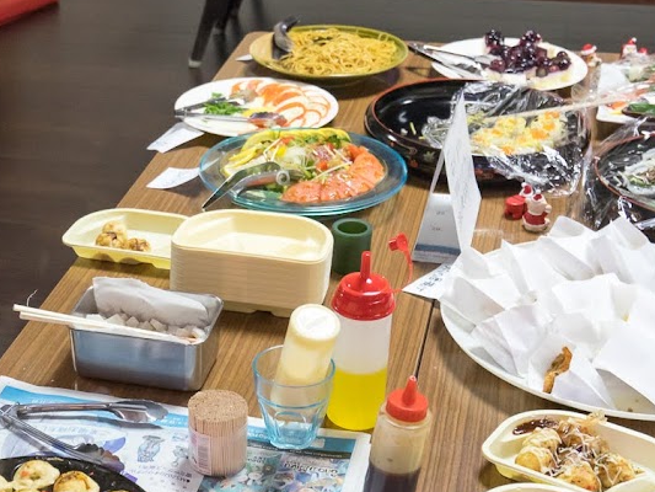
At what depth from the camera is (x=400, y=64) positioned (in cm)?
242

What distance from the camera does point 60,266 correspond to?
2925 millimetres

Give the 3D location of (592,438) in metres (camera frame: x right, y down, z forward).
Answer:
(0.29, 0.22, 1.25)

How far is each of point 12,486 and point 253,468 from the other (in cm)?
28

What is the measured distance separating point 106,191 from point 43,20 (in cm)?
179

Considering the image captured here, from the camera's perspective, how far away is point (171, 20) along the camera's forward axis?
4849mm

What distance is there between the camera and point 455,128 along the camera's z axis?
1.58 meters

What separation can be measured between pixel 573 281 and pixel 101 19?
12.2 feet

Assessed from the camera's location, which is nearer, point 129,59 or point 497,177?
point 497,177

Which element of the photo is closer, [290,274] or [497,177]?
[290,274]

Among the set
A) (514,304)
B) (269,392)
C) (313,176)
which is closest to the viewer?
(269,392)

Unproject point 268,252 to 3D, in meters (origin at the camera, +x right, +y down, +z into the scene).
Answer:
(-0.08, 0.01, 1.46)

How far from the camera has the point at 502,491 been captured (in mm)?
1156

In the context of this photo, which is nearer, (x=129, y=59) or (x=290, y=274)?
(x=290, y=274)

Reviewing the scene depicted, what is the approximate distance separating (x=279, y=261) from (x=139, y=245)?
11.3 inches

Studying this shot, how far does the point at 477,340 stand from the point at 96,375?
19.3 inches

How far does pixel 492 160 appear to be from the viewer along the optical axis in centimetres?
189

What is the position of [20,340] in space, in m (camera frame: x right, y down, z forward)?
(-0.42, 0.13, 1.42)

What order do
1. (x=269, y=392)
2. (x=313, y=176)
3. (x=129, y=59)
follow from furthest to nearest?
(x=129, y=59), (x=313, y=176), (x=269, y=392)

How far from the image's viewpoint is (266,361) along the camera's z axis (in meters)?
1.25

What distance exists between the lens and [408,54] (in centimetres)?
248

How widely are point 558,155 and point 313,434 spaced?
0.87 meters

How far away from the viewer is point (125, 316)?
1.37m
